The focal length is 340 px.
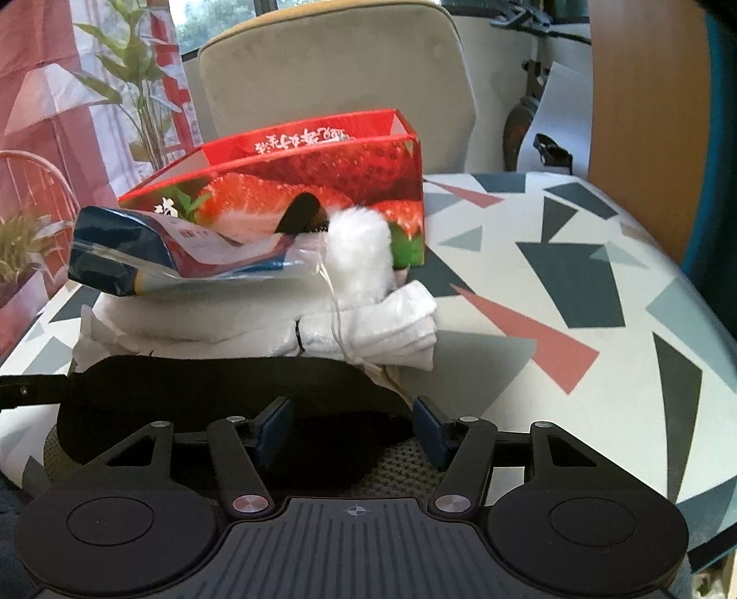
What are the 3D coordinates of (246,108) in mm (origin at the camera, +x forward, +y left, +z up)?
(491, 182, 369)

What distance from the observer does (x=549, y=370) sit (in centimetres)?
22.0

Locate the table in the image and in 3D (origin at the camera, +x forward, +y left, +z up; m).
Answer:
(576, 286), at (0.284, -0.219, 0.036)

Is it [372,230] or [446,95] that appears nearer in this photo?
[372,230]

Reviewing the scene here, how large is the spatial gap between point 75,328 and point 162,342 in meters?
0.280

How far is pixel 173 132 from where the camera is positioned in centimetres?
77.9

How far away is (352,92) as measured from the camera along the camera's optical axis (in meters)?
0.461

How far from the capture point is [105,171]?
0.578 meters

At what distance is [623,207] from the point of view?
437mm

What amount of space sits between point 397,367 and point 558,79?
140.3 cm

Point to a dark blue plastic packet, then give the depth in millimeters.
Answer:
(138, 254), 160 millimeters

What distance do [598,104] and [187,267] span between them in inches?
28.68

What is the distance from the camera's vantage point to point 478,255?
0.347 meters

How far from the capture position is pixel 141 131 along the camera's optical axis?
66.0 cm

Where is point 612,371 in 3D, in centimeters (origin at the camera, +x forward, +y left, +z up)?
(20.4, -19.6, -3.7)

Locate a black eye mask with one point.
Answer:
(221, 396)

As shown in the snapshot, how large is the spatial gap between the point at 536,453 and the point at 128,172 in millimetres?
917

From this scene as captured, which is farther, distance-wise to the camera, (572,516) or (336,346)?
(336,346)

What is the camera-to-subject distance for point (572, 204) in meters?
0.424

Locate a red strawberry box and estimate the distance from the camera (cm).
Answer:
(313, 171), 28.0 cm
